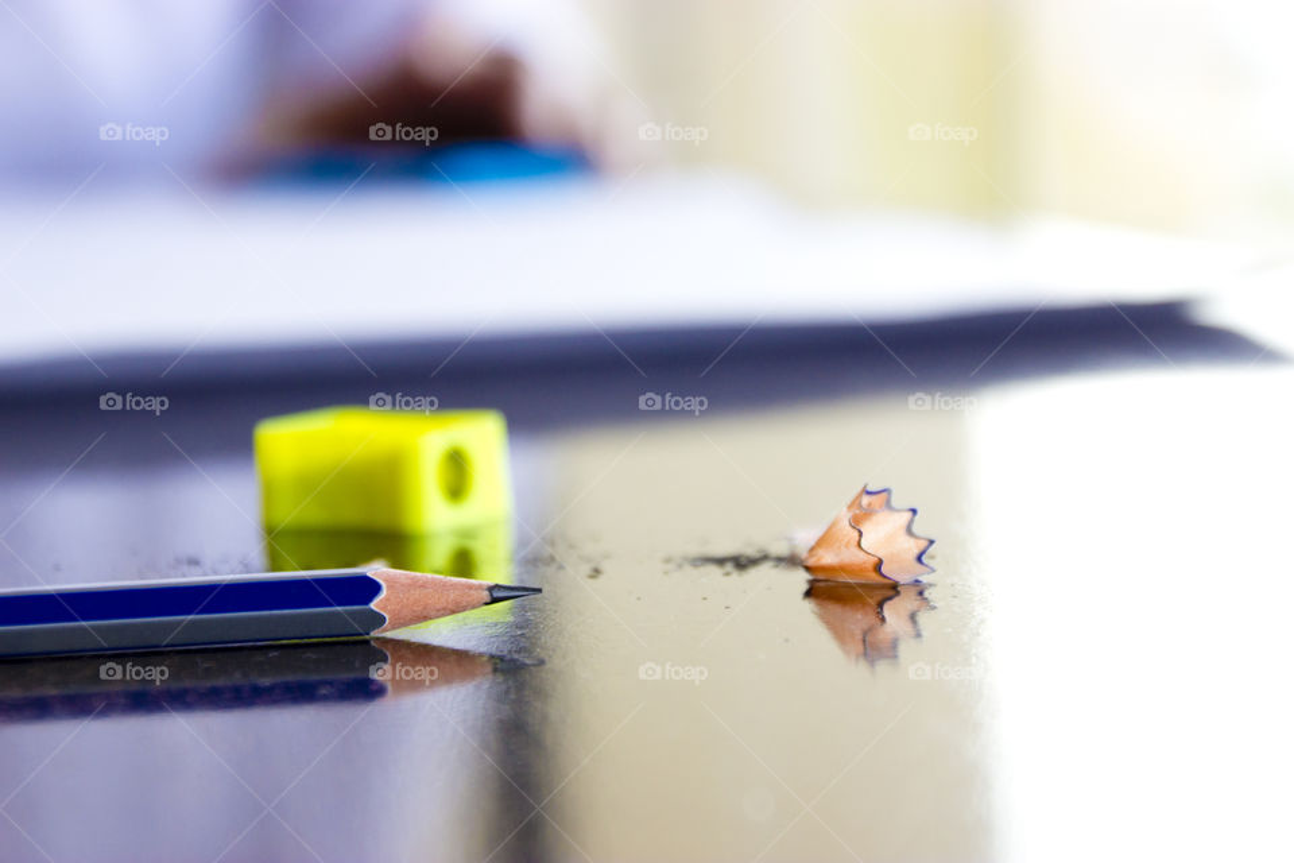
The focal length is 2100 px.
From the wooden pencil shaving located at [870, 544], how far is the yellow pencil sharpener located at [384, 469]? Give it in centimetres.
5.6

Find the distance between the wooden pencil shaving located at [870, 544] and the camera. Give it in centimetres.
19.5

